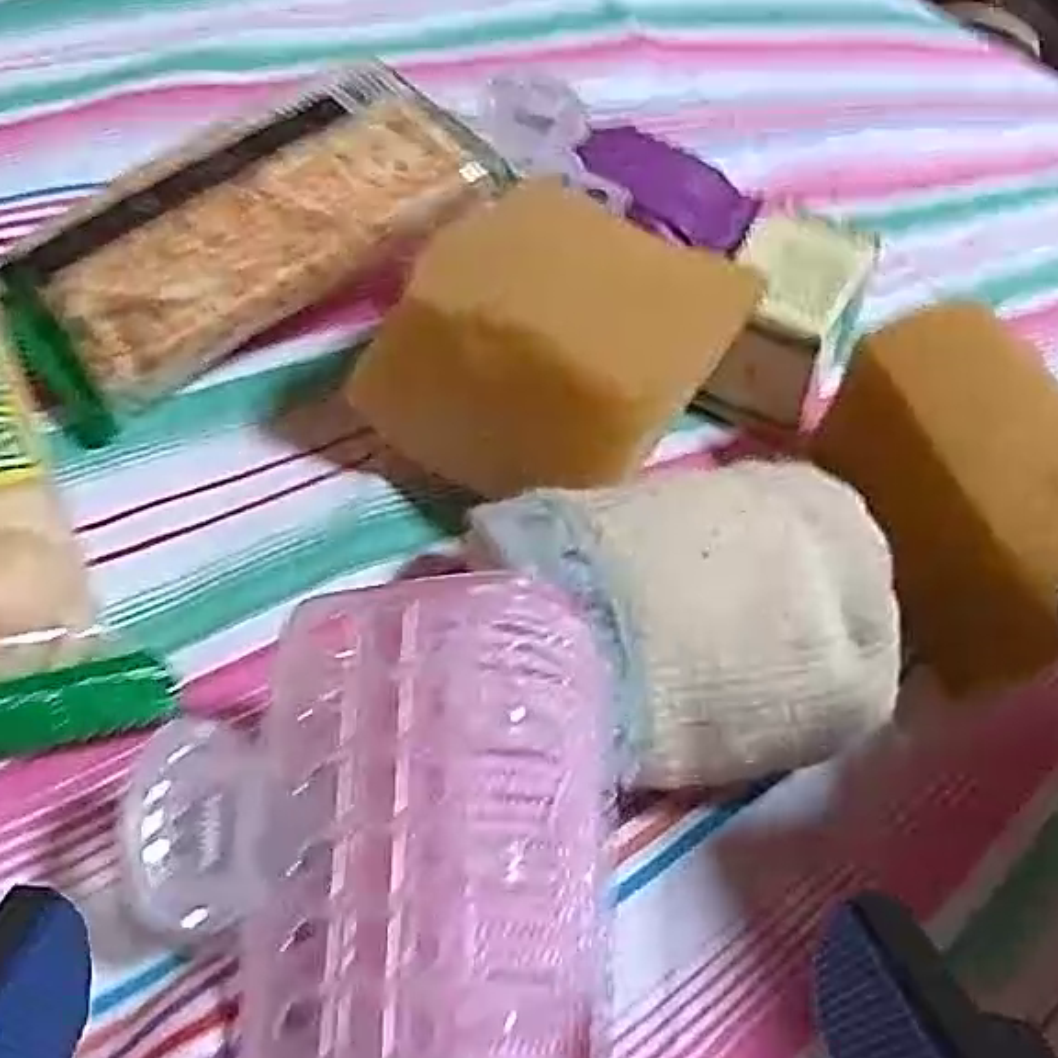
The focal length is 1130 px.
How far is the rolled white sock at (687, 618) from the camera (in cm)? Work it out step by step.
Actual size ≈ 5.3 cm
Endpoints: (662, 471), (717, 791)
Size in the image = √((717 − 662)² + (791 − 471)²) = 325 px
Depth = focal length × actual size / size in the image = 1130 × 5.3 / 325 = 18.4 cm
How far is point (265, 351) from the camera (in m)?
0.233
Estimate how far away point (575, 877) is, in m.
0.136
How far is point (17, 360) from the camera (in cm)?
19.4
